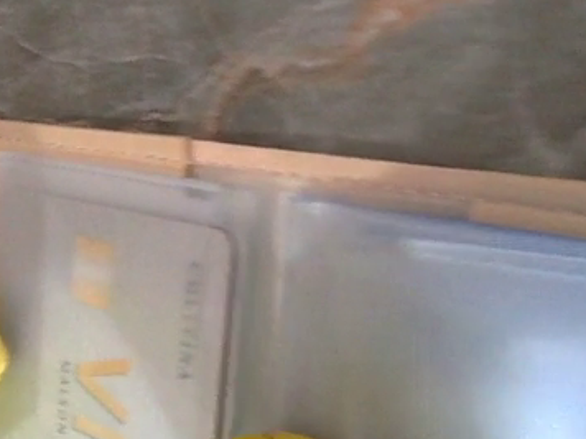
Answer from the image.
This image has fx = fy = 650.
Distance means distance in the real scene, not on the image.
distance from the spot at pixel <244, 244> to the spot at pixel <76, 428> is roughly 2.0 in
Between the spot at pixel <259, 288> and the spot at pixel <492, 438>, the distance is 1.4 in.
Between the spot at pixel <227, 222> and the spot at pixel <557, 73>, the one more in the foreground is the spot at pixel <557, 73>.
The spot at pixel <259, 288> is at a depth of 3.6 in.
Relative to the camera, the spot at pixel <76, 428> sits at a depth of 4.4 in.
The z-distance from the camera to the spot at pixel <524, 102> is 2.9 in.
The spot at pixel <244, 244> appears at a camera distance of 3.6 in.
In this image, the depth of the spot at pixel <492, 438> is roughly 3.0 in.
